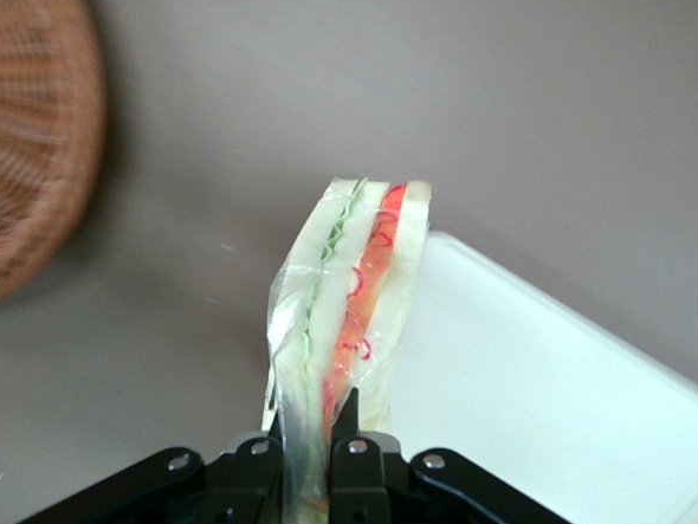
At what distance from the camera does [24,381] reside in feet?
1.160

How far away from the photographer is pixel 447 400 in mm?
368

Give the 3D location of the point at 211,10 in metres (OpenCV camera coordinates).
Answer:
(-0.087, -0.159, 0.290)

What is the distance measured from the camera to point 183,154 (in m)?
0.313

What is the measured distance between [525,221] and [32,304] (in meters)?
0.366

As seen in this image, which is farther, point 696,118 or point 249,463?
point 696,118

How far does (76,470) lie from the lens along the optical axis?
0.376 m

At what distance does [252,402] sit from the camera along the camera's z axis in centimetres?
36.5

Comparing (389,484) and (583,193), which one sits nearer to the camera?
(389,484)

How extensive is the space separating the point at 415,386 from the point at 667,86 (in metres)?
0.281

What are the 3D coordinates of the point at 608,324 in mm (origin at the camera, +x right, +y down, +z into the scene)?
(205, 50, 356)

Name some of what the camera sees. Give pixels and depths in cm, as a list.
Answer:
- sandwich [350, 318]: 15.3 cm

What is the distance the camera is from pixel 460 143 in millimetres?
317

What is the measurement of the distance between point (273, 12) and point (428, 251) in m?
0.190

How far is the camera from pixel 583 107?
31.3cm

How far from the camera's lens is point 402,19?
0.970 feet

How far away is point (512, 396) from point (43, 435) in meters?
0.377

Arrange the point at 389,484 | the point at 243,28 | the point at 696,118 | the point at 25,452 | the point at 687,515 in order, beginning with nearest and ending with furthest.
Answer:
1. the point at 389,484
2. the point at 243,28
3. the point at 696,118
4. the point at 25,452
5. the point at 687,515
